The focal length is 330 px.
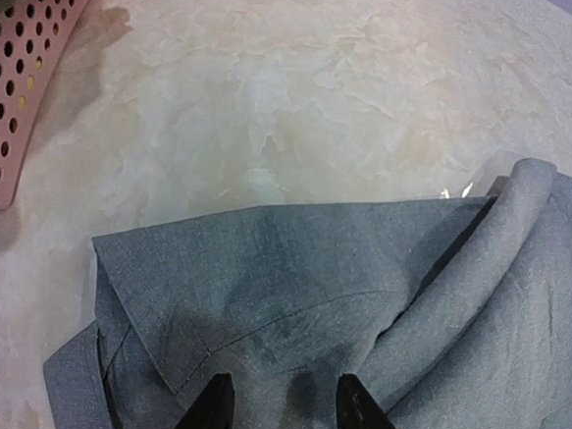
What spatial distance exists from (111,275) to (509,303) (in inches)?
7.63

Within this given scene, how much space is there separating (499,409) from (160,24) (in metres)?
0.313

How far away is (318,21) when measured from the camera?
0.217 m

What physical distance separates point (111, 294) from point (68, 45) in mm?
181

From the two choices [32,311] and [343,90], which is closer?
[32,311]

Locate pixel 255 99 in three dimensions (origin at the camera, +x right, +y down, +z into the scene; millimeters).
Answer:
(-18, -68, 189)

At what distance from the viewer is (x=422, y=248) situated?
16.7 centimetres

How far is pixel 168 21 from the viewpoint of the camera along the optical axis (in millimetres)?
199

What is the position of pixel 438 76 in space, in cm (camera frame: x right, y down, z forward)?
(11.5, -10.5, 22.1)

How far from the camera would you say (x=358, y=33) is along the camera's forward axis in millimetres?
219

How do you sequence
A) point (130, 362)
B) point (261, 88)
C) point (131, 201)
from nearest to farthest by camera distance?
1. point (130, 362)
2. point (131, 201)
3. point (261, 88)

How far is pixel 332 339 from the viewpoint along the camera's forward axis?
0.425ft

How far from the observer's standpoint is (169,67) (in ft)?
0.616

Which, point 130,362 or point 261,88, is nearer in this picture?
point 130,362

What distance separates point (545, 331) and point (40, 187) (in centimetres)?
29.9

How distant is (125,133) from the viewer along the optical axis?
6.76 inches

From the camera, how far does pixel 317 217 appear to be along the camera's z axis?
0.534 ft

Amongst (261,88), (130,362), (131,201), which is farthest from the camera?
(261,88)

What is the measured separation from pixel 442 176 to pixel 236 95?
0.136 metres

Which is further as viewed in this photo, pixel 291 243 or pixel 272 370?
pixel 291 243

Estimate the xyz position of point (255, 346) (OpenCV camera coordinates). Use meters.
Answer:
(-0.013, 0.055, 0.133)

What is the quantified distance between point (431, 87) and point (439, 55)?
0.136 feet

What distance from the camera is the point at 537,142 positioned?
22.3 cm
